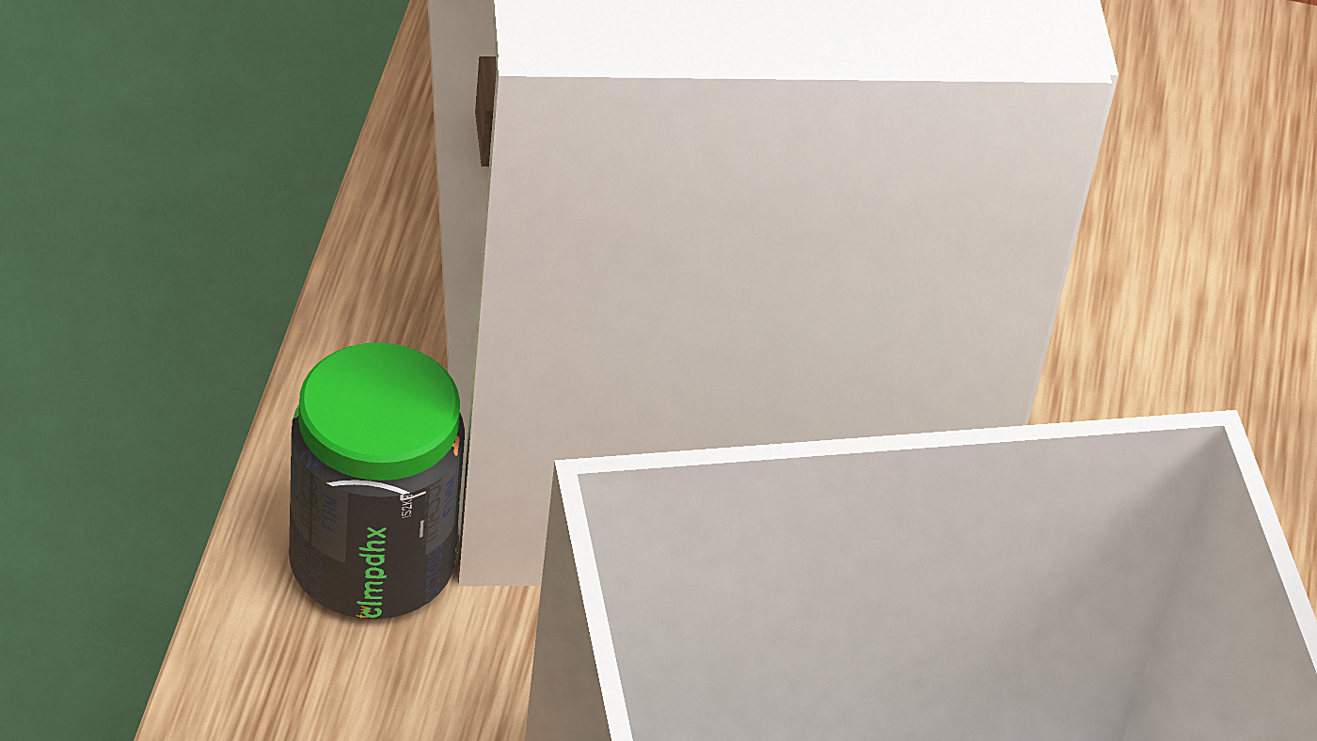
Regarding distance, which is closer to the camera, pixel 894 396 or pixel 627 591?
pixel 627 591

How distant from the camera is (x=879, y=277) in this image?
4.462 feet

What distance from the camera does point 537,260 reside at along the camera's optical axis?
1337 millimetres

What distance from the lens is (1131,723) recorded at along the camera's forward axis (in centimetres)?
142.1

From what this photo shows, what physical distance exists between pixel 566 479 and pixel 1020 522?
18.6cm

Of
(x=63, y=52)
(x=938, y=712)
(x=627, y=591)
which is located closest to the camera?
(x=627, y=591)

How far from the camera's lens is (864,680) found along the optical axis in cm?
137.0

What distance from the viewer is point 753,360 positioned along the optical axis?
1391mm

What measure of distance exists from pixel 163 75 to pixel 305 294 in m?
1.082

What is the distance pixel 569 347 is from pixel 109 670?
95.6cm

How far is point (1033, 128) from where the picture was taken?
4.282 ft

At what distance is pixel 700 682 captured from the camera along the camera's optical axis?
1.351 m

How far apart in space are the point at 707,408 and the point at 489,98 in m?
0.274

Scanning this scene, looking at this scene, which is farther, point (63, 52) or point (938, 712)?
point (63, 52)

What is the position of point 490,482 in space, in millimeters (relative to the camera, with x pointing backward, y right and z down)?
(-1434, -70, 47)

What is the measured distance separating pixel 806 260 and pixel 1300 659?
0.840 feet

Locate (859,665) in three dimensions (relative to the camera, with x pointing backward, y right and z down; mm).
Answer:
(-1362, 79, 117)

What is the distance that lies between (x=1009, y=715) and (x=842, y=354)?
16.3 cm

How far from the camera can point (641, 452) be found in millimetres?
1427

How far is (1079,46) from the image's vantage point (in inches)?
51.33

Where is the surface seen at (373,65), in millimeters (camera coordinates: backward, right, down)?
(-2662, -220, -236)

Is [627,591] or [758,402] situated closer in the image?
[627,591]

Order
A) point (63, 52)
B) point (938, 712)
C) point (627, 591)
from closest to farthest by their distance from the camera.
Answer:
point (627, 591), point (938, 712), point (63, 52)
